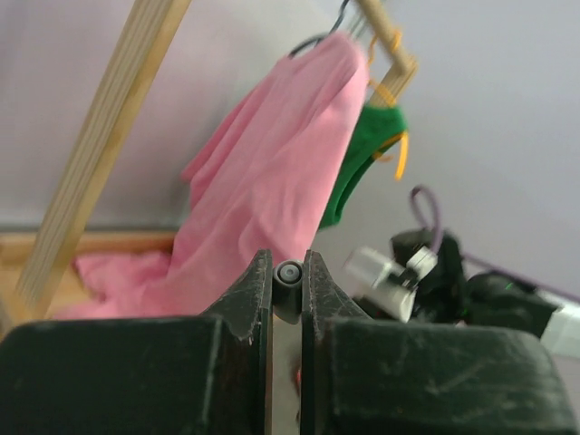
In the actual world, the spot at pixel [170, 166] is how far from the spot at pixel [404, 358]? Use a full sentence.
=> The vector from the spot at pixel [170, 166] to the spot at pixel [404, 358] has a length of 75.5 cm.
What is the depth value of the spot at pixel [369, 195]? Use a full sentence.
=> The camera sees the spot at pixel [369, 195] at a depth of 83.1 cm.
distance from the spot at pixel [355, 241] to the spot at pixel [369, 195]? Use a full sentence.
=> The straight-line distance between the spot at pixel [355, 241] and the spot at pixel [369, 195] is 11.4 cm.
Can you tell how far the spot at pixel [170, 166] is from the camera? Use a full sentence.
=> The z-distance from the camera to the spot at pixel [170, 166] is 73.2 cm.
Estimate depth: the spot at pixel [229, 195]. Use a full sentence.
=> The estimated depth of the spot at pixel [229, 195] from the camera is 56.6 cm.
What's the extra depth of the spot at pixel [362, 182] beyond the spot at pixel [148, 18]? Use a full sentence.
=> From the viewpoint, the spot at pixel [362, 182] is farther than the spot at pixel [148, 18] by approximately 53.8 cm.
